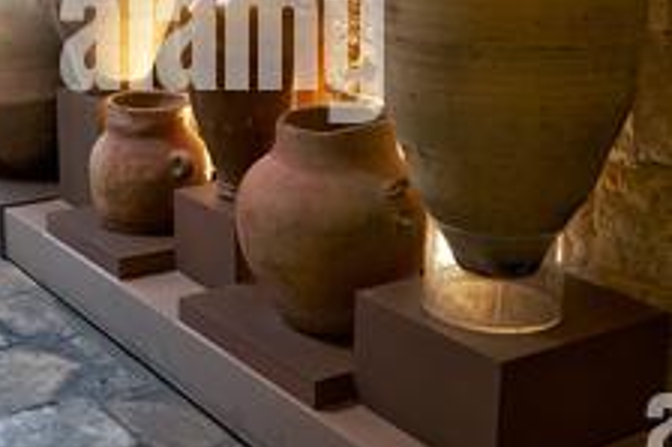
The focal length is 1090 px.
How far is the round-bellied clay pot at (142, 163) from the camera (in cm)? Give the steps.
Opposite edges: (149, 90), (149, 235)
Actual size ≈ 35.5 cm
Apparent size = 235 − 90 = 145 px
Depth = focal length × actual size ÷ apparent size = 1090 × 35.5 ÷ 145 = 266.9 cm
